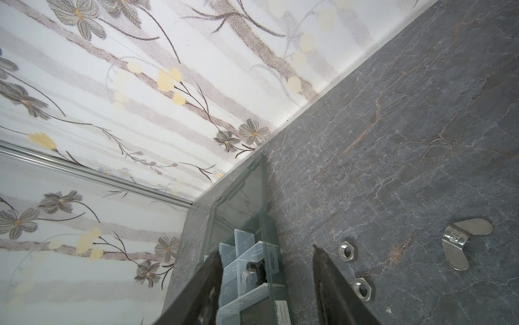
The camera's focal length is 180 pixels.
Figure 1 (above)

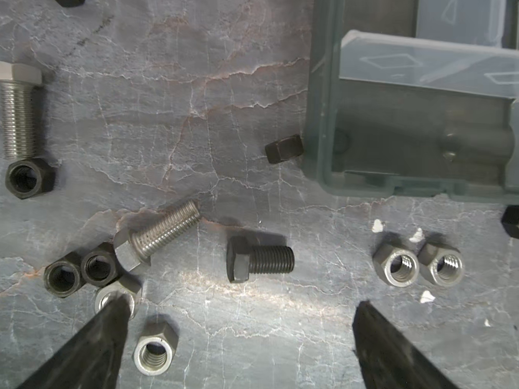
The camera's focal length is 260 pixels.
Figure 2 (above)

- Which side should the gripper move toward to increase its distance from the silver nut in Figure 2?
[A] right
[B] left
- A
